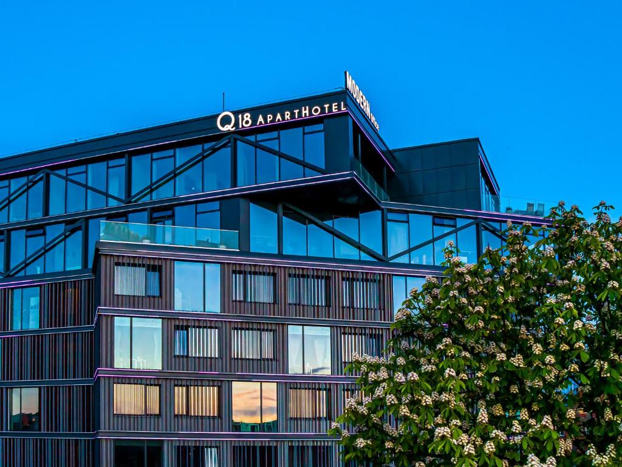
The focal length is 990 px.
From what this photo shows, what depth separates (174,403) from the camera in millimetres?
56094

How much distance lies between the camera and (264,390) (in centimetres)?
5809

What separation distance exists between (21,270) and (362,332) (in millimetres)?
23638

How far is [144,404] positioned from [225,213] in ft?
41.2

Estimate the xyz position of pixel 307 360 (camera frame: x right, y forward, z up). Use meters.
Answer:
(-0.20, 59.72, -7.61)

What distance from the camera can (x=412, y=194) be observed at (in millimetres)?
67750

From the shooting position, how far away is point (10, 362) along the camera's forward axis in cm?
6512

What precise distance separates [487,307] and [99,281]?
3003 centimetres

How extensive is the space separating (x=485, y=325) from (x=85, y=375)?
36058mm

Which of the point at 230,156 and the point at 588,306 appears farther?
the point at 230,156

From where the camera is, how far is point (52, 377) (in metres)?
63.9

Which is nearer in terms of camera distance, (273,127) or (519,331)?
(519,331)

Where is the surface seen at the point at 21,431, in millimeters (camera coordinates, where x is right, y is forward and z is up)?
(-18426, 63281, -12587)

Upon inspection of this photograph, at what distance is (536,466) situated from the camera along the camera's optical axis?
94.5 ft

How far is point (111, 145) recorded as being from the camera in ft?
212

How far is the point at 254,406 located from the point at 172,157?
16.7m

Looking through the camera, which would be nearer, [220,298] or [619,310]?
[619,310]

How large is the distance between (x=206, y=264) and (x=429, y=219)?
15453 mm

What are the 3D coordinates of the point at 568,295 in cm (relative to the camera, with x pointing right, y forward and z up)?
(826, 3183, -197)

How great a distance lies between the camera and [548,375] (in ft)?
100.0

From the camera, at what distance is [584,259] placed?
107 feet
